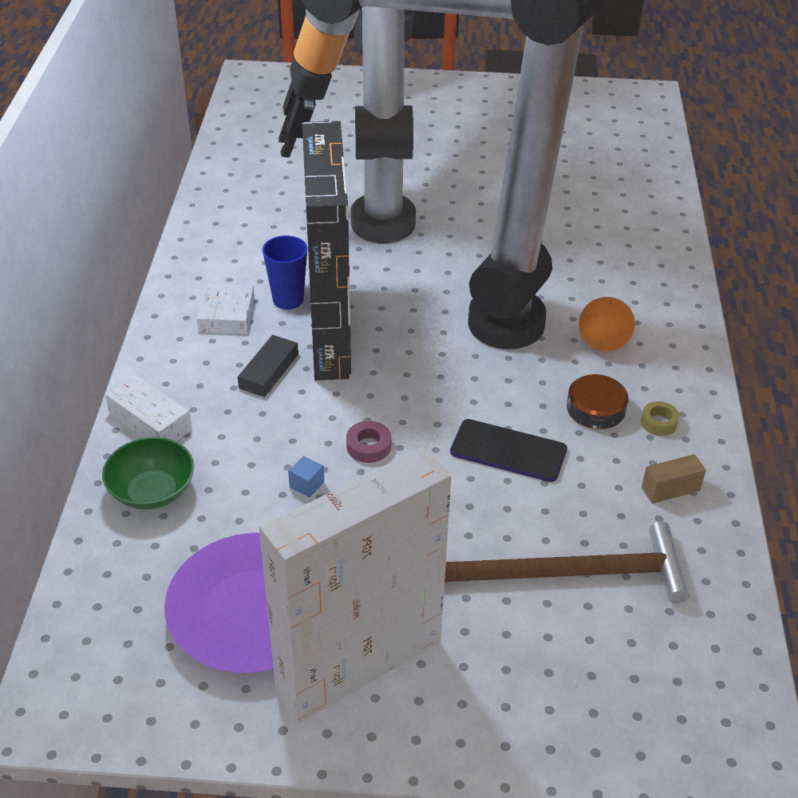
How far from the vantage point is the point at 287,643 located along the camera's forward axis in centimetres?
126.0

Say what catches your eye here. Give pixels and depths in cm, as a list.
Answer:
- box (148, 410): 166.1 cm
- hammer (586, 566): 149.6 cm

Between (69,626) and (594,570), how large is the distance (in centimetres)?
64.6

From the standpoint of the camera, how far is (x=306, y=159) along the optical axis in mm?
1632

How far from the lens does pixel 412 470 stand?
1237 mm

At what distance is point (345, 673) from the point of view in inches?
53.17

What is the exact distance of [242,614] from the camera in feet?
4.788

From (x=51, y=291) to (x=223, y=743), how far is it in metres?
0.759

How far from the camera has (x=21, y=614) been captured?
172.1 cm

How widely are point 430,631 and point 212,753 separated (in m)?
0.282

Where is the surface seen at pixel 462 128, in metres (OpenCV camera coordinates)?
(0.120, -0.512, 2.275)

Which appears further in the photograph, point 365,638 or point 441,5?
point 441,5

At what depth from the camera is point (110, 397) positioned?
1.679m

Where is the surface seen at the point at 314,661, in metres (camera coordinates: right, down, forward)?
(-0.092, 0.284, 1.295)

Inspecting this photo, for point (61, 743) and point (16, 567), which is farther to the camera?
point (16, 567)

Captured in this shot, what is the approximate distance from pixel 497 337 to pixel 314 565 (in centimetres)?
71.0

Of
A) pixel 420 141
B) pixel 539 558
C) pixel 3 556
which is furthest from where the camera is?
pixel 420 141

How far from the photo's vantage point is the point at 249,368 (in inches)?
68.79
